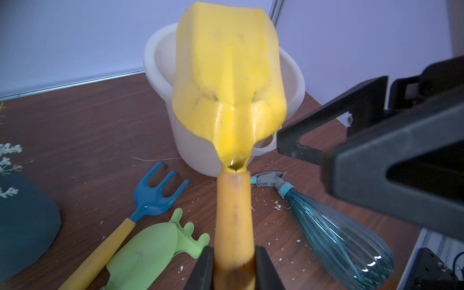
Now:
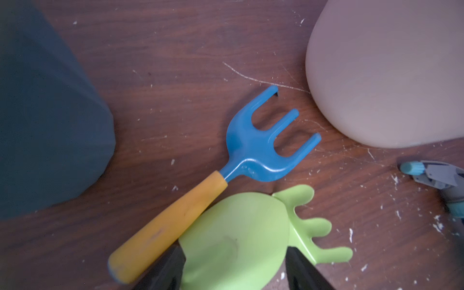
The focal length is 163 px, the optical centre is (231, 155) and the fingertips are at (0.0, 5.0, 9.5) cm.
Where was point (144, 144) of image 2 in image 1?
[81, 217]
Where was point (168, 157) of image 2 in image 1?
[98, 220]
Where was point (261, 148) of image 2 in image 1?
[154, 197]
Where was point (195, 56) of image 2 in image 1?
[113, 158]
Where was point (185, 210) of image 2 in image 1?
[107, 246]
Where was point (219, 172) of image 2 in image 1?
[129, 218]
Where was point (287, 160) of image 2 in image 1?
[170, 198]
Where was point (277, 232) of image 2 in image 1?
[167, 240]
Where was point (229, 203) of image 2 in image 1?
[140, 233]
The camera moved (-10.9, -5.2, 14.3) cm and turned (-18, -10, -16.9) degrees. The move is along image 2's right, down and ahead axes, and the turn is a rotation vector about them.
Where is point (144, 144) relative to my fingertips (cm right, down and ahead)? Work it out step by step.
In image 1: (81, 217)
Lens distortion: small, but non-square pixels can throw off triangulation
Depth ~ 15.5 cm
Right of the camera = (x - centre x) * depth / focal length = (144 - 231) * 15.5 / 163 = -8.3 cm
Down from the camera = (y - centre y) * depth / focal length = (144 - 155) * 15.5 / 163 = -1.0 cm
Offset = (right, down, depth) - fingertips = (-8.3, -1.0, 15.5) - (0.0, 5.0, 9.5) = (-8.3, -6.0, 6.0) cm
If I closed now, would that point be between the fingertips? no
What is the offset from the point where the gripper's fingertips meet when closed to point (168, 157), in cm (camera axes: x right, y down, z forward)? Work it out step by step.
In image 1: (98, 220)
Lens distortion: small
Corrected for the turn = (98, 220) rotated by (18, 10, 16.9) degrees = (139, 131)
Shift in x = 139 - 168 = -29 px
Pixels from centre = 139 - 231 = -92 px
Depth = (focal length * move right - pixels from centre * move ahead) / shift = (163 * (-10.9) - (-92) * 14.3) / (-29) = (-1776.7 - (-1315.6)) / (-29) = -461.1 / (-29) = 15.9 cm
Right of the camera = (x - centre x) * depth / focal length = (168 - 231) * 15.9 / 163 = -6.1 cm
Down from the camera = (y - centre y) * depth / focal length = (157 - 155) * 15.9 / 163 = 0.2 cm
Offset = (right, down, depth) - fingertips = (-6.1, 0.2, 15.9) - (0.0, 5.0, 9.5) = (-6.1, -4.8, 6.4) cm
If I closed now, would that point be between the fingertips? no
